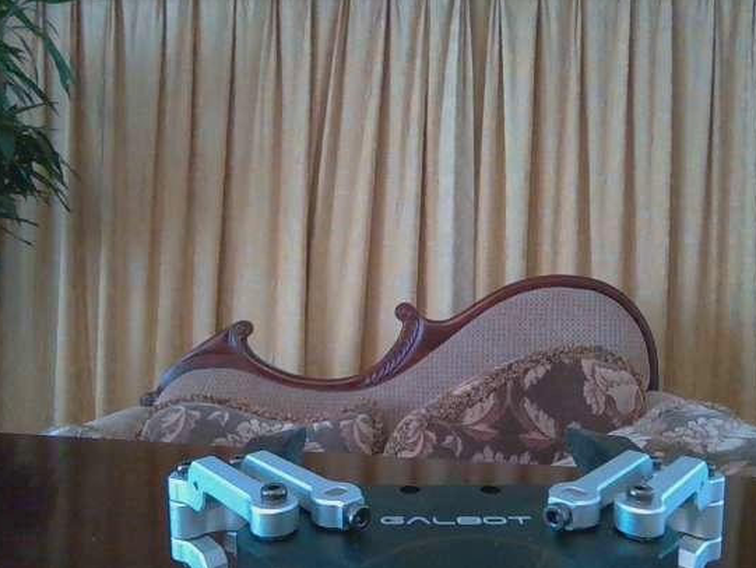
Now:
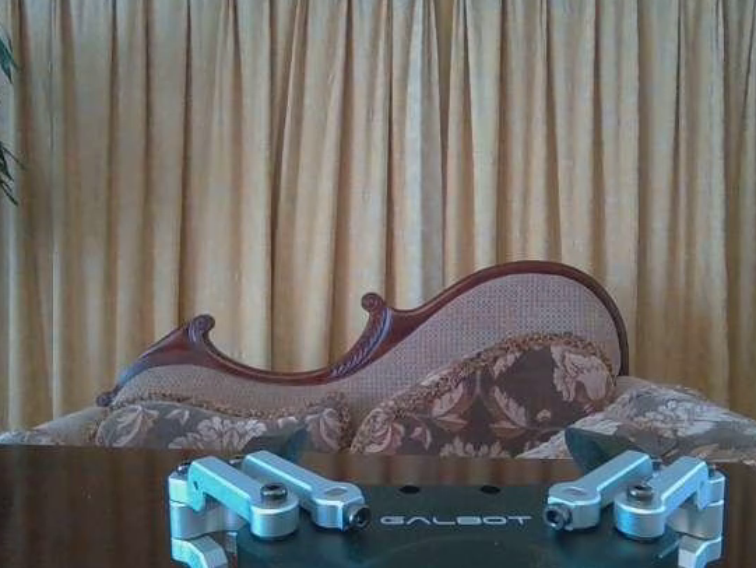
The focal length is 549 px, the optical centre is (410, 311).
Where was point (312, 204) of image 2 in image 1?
[347, 216]
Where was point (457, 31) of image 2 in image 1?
[492, 49]
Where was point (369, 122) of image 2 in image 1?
[405, 137]
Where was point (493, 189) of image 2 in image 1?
[525, 203]
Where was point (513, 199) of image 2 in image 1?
[544, 213]
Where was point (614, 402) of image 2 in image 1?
[643, 416]
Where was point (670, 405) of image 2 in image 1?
[699, 420]
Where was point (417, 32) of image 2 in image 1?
[453, 50]
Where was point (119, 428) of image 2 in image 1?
[163, 427]
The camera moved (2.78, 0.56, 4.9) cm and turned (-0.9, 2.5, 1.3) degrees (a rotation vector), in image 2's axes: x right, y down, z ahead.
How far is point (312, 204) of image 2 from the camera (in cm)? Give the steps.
In image 1: (347, 216)
Lens distortion: small
Corrected for the turn = (347, 216) rotated by (0.9, -2.5, -1.3) degrees = (320, 208)
Shift in x = 320 - 312 = 8 px, too small to triangulate
Estimated depth ≈ 229.4 cm
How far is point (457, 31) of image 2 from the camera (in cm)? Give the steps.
In image 1: (492, 49)
Lens distortion: small
Corrected for the turn = (492, 49) rotated by (0.9, -2.5, -1.3) degrees = (462, 38)
Shift in y = 38 - 31 = 7 px, too small to triangulate
Estimated depth ≈ 226.0 cm
